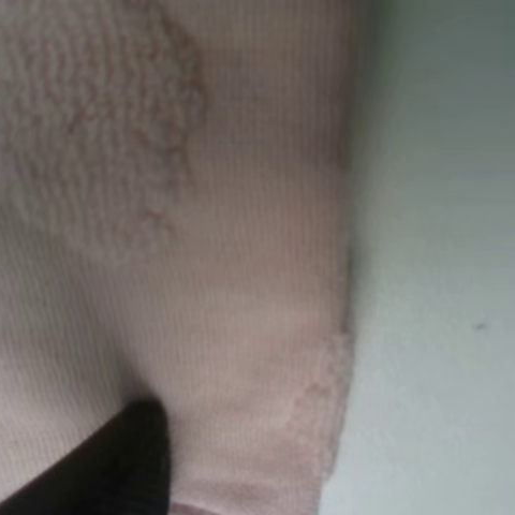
the pink towel seen at (171,238) camera depth (cm): 10.1
the pink towel seen at (171,238) left/right of gripper: left
wrist frame vert delta from the gripper axis to the pink towel seen at (171,238) (cm; positive means down): -4.0
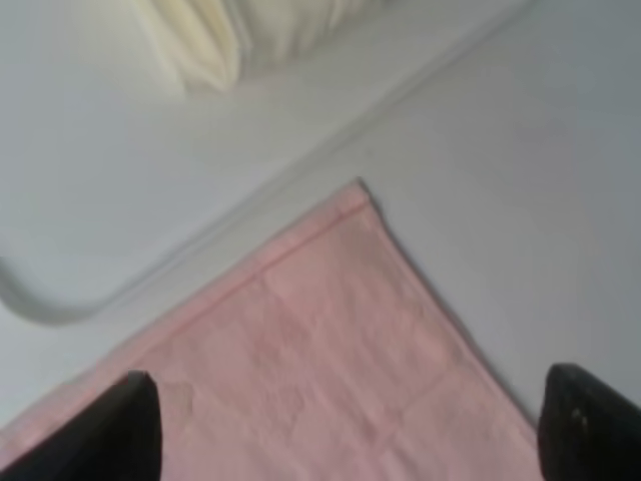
the pink towel seen at (316,365) camera depth (cm): 33.7
the white towel seen at (212,42) left/right of gripper: left
wrist frame vert delta from the gripper axis to the white towel seen at (212,42) (cm; use signs: + is down): -4.8
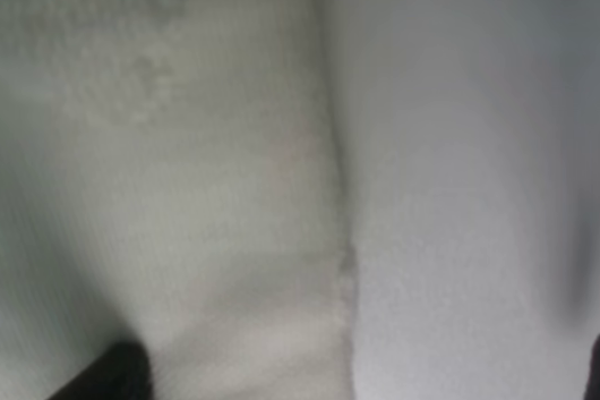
the white towel seen at (156,200) camera depth (cm): 11.3
the white towel seen at (156,200) left/right of gripper: left
wrist frame vert delta from the gripper axis to the white towel seen at (156,200) (cm; positive means down): -3.2
